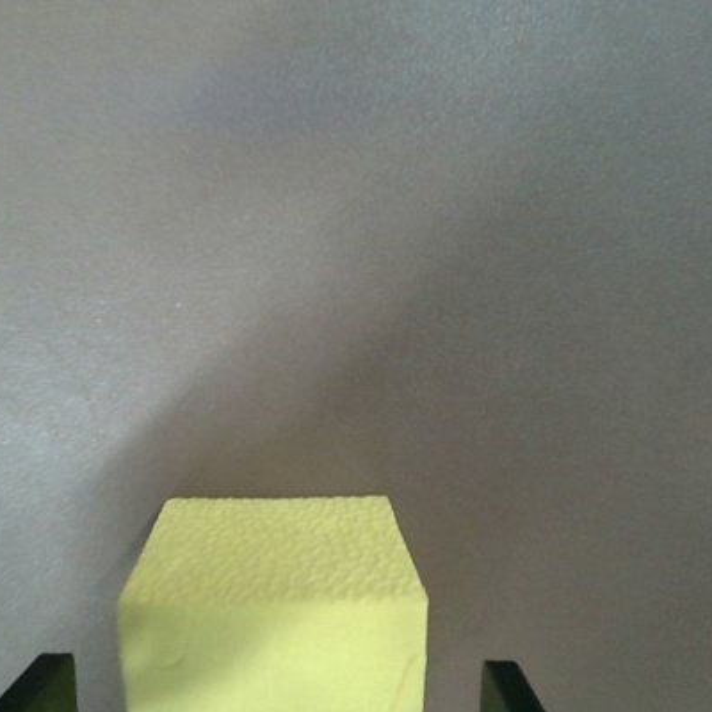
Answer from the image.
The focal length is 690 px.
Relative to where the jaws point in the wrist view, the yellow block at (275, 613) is 3.0 cm up.
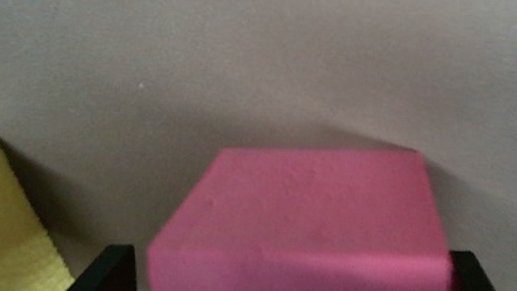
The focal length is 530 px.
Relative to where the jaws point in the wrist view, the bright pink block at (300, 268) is 3.0 cm up.
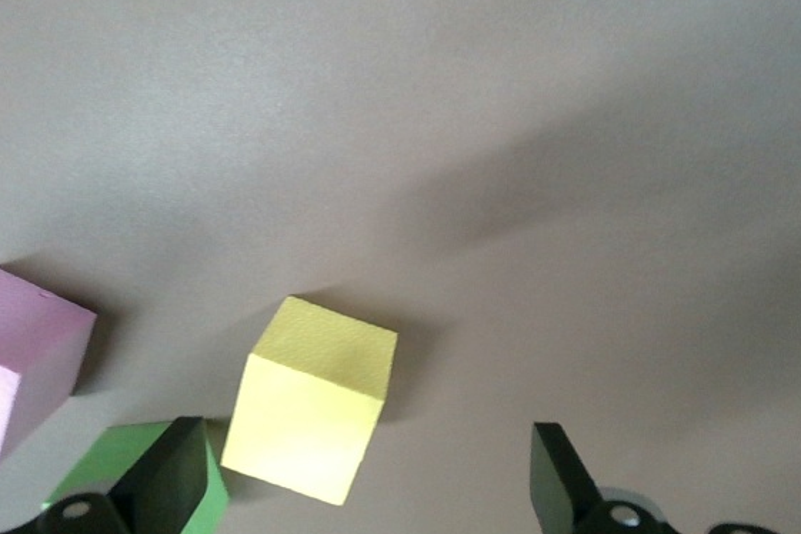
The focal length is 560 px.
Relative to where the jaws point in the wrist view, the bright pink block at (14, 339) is 0.8 cm up.
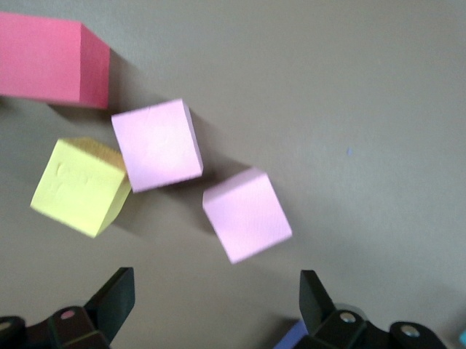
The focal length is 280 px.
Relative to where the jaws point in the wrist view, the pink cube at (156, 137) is 8.9 cm up.
